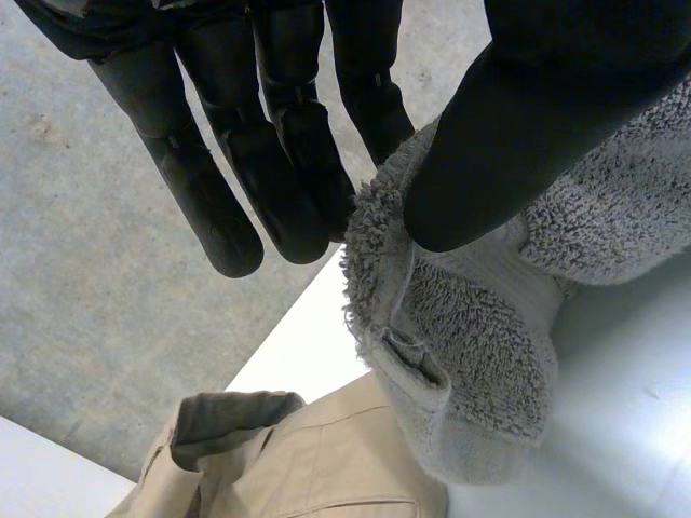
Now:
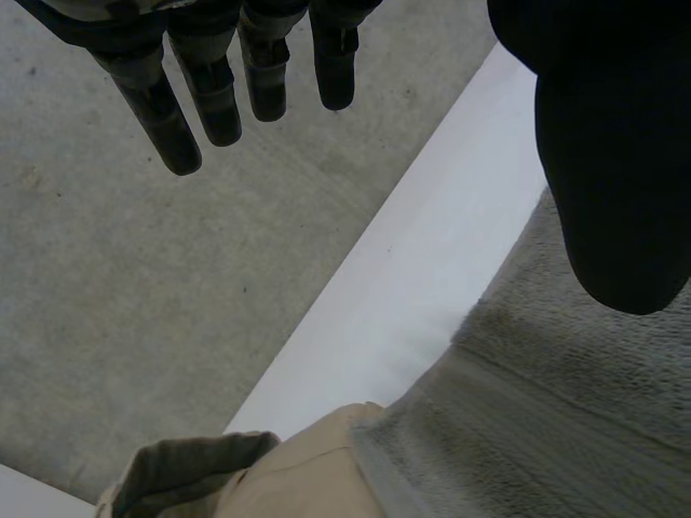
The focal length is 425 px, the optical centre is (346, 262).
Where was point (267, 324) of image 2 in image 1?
[269, 293]
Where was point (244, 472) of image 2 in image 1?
[270, 428]
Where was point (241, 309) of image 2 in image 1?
[245, 276]
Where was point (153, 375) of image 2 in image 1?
[154, 335]
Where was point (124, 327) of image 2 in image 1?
[128, 286]
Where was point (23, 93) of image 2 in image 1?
[35, 35]
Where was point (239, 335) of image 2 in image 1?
[241, 302]
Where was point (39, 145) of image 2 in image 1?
[50, 92]
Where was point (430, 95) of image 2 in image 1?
[443, 80]
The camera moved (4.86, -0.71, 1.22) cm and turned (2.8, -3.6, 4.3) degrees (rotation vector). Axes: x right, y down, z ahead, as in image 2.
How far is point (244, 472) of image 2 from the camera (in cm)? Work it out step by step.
Same point in image 1: (270, 428)
Lens distortion: small
Without the rotation = (270, 428) rotated by (-2.8, 3.6, -4.3) degrees = (310, 455)
Shift in x = 310 - 244 = 66 px
Pixels from centre = 310 - 346 = -36 px
Depth = (focal length × move right - pixels from centre × move ahead) / shift = (425 × 4.86 - (-36) × 1.22) / 66 = (2065.5 - (-43.92)) / 66 = 2109.42 / 66 = 32.0 cm
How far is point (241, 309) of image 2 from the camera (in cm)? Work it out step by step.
Same point in image 1: (245, 276)
Lens distortion: small
Without the rotation = (245, 276) rotated by (-2.8, 3.6, -4.3) degrees = (275, 303)
Shift in x = 275 - 241 = 34 px
Pixels from centre = 275 - 346 = -71 px
Depth = (focal length × move right - pixels from centre × move ahead) / shift = (425 × 4.86 - (-71) × 1.22) / 34 = (2065.5 - (-86.62)) / 34 = 2152.12 / 34 = 63.3 cm
